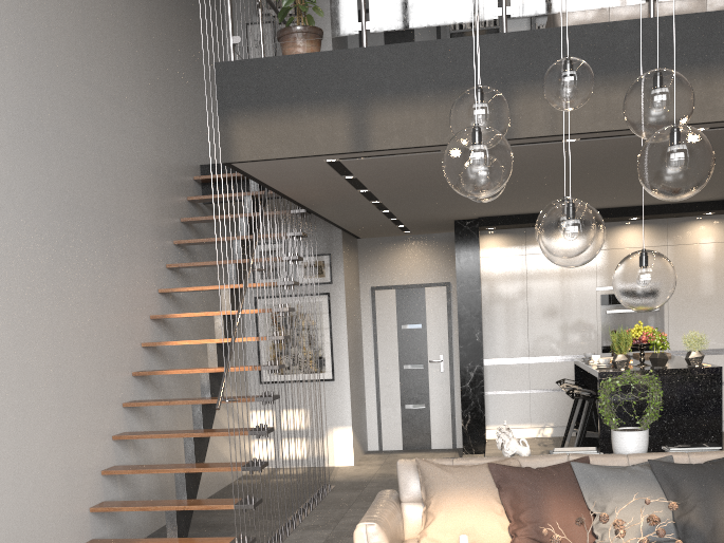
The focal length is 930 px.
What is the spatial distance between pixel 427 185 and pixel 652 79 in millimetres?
4089

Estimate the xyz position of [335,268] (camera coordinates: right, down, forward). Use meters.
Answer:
(-0.30, -0.02, 10.48)

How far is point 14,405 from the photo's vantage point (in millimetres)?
5387

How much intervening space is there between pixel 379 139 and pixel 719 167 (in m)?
3.04

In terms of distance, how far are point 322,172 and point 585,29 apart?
190 cm

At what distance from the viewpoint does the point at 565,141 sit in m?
5.87

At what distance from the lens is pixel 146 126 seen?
26.4 ft

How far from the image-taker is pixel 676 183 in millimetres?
3037

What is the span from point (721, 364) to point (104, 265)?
6.60 metres

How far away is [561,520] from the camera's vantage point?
471 centimetres

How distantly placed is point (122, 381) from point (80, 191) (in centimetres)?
143

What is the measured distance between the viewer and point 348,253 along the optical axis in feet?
35.6

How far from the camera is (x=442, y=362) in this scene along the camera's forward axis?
11425 mm

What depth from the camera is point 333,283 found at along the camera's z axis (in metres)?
10.5

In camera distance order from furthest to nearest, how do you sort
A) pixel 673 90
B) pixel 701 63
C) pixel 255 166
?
pixel 255 166
pixel 701 63
pixel 673 90

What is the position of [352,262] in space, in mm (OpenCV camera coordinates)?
(-114, -93, 11147)

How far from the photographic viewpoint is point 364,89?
582cm

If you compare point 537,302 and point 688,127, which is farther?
point 537,302

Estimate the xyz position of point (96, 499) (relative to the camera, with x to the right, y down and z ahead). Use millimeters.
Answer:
(-1878, 1592, 6340)

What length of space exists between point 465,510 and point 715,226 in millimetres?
6342

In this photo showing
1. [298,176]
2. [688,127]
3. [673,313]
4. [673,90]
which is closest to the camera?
[688,127]

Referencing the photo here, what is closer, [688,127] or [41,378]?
[688,127]

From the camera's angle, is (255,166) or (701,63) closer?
(701,63)
